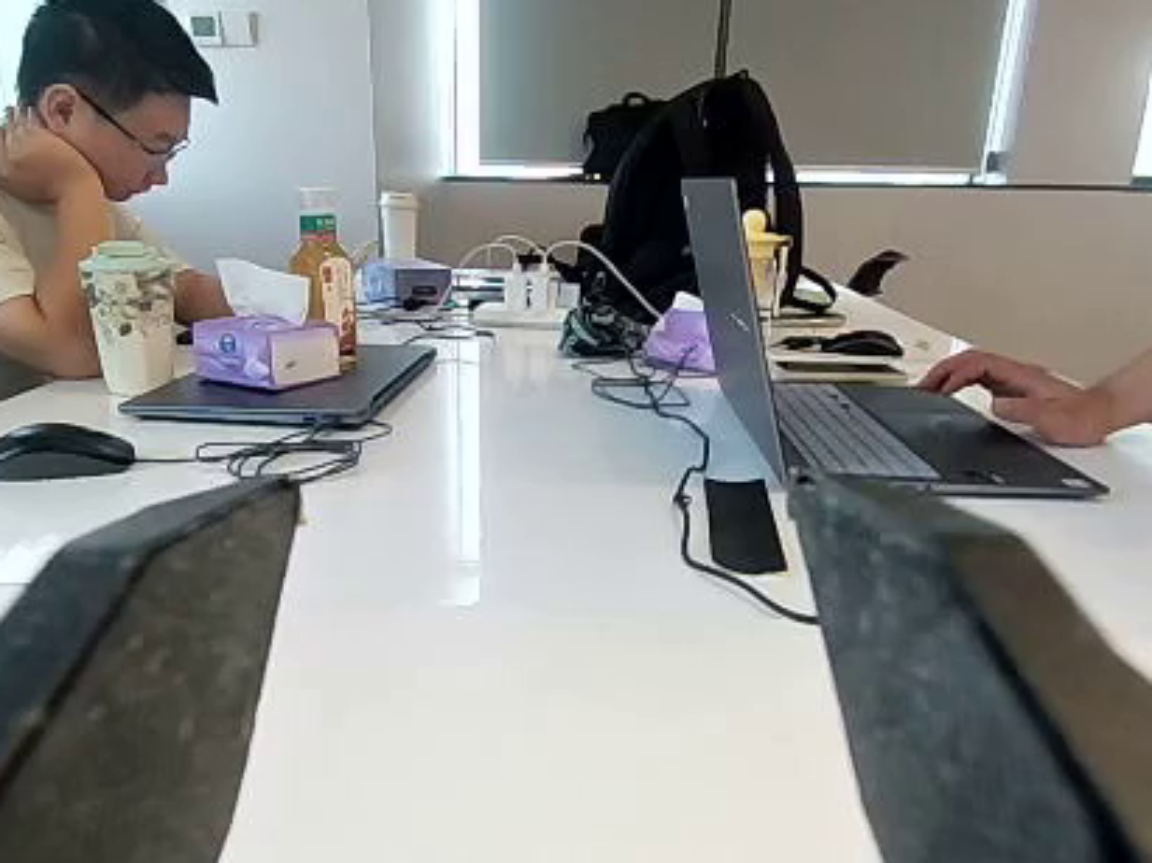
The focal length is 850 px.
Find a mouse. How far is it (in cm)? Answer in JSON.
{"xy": [46, 452], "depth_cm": 65.7}
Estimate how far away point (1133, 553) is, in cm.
56.2
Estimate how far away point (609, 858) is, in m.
0.308
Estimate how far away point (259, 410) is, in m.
0.787
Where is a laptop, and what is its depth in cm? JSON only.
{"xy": [346, 399], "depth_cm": 82.5}
